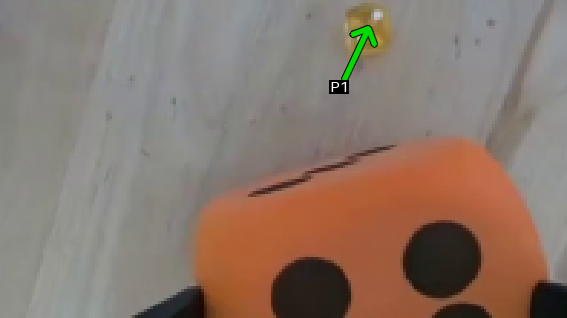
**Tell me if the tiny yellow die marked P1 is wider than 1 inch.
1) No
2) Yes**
1

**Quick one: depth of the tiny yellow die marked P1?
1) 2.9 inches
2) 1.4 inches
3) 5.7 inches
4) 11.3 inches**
3

